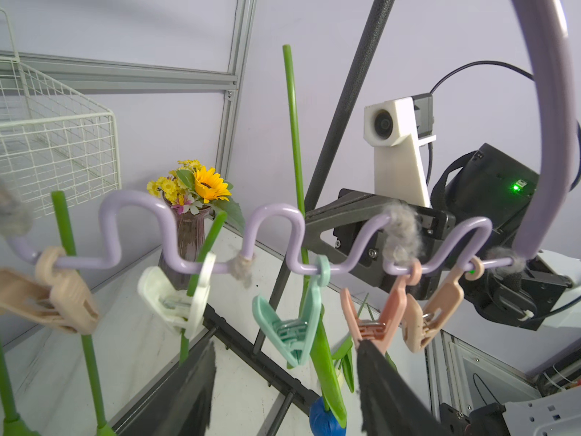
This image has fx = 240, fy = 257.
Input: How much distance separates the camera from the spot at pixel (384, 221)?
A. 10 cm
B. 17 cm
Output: B.
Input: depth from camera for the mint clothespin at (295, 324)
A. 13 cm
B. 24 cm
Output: A.
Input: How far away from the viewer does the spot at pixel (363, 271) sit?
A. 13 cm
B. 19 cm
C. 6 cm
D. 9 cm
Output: B.
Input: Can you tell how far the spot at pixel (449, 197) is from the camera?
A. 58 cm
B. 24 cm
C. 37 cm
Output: B.
